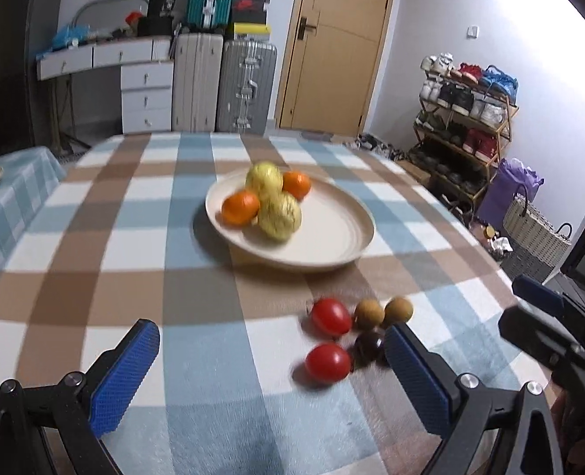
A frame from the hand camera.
**Question:** Give me the range from the camera to point column 125, row 224. Report lengths in inches.
**Answer:** Close to 12.3 inches.

**Question:** Give me the range from the camera to point column 118, row 385. Report lengths in inches.
**Answer:** Close to 2.5 inches.

**Question:** Give me the range from the camera to point column 226, row 369. Report lengths in inches.
**Answer:** Close to 7.8 inches.

**Question:** Give me the range from the camera to point column 382, row 275. Report lengths in inches.
**Answer:** Close to 13.3 inches.

**Question:** Give me the range from the camera to point column 130, row 138. Report lengths in inches.
**Answer:** Close to 21.9 inches.

**Question:** Give me the range from the camera to point column 468, row 130. Report lengths in inches.
**Answer:** Close to 62.8 inches.

**Question:** Tell me the distance between point column 118, row 385 and point column 130, row 138. Report lengths in inches.
**Answer:** Straight line: 26.4 inches.

**Question:** Checking: how far is point column 145, row 397 from my camera right now in inches?
**Answer:** Close to 6.3 inches.

